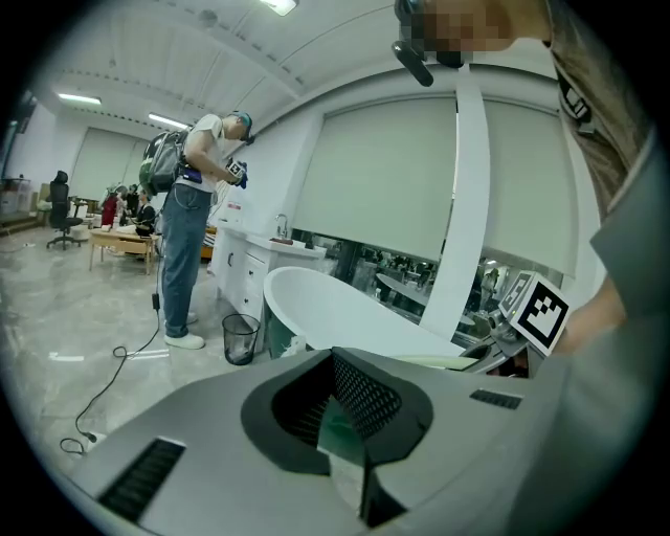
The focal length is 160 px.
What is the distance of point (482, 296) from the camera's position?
3.477ft

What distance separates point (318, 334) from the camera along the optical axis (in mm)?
858

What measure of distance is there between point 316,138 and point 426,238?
1750 millimetres

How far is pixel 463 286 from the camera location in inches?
28.73

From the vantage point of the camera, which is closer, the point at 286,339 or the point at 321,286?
the point at 286,339

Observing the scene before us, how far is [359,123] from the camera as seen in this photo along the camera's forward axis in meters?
1.29

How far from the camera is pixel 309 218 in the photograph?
1.58 m

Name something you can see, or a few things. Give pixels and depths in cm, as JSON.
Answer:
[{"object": "waste basket", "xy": [240, 337], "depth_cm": 80.1}, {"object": "tub", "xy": [335, 309], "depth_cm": 96.1}]

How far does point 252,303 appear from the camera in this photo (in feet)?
3.21

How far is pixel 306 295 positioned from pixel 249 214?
72.28 inches

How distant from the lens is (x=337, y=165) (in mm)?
1416

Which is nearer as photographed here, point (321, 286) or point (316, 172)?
point (321, 286)

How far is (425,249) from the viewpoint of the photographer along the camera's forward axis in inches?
38.05

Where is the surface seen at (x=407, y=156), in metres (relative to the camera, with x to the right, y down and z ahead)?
(0.571, -0.891, 1.035)

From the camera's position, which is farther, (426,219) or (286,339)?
(426,219)

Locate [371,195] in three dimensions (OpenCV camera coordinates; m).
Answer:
(0.290, -0.601, 1.207)

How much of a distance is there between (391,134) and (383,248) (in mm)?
1049

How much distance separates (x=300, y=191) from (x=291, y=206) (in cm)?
22.2
